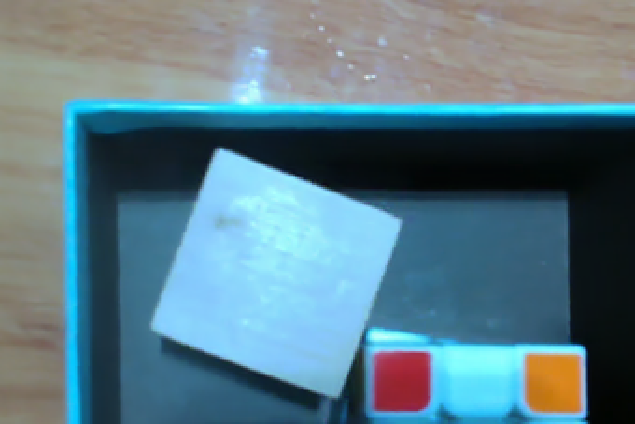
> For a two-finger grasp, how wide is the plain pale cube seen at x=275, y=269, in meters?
0.049 m
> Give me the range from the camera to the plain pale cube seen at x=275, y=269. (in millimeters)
204 mm
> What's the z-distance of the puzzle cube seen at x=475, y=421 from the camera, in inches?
7.6 in
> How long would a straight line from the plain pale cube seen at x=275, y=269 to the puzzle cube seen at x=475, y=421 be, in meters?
0.059 m
